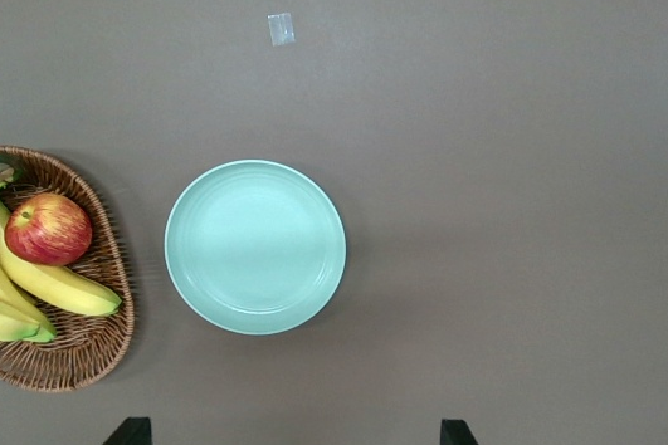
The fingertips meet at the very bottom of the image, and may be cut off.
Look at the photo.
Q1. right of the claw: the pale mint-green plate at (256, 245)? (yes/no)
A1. No.

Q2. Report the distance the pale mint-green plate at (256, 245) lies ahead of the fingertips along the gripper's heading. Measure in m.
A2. About 0.395 m.

